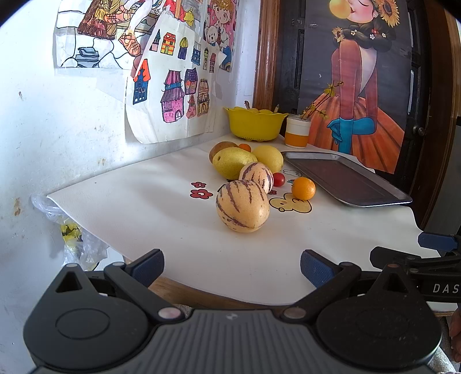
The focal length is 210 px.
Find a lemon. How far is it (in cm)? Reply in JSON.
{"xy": [269, 158], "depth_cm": 35.2}
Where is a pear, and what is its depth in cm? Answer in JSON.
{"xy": [232, 162], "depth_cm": 31.6}
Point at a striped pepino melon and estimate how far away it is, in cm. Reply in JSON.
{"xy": [243, 206], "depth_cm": 19.1}
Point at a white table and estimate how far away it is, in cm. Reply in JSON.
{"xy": [144, 207], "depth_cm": 21.9}
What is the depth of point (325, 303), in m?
0.061
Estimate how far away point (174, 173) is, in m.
0.331
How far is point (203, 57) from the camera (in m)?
0.450
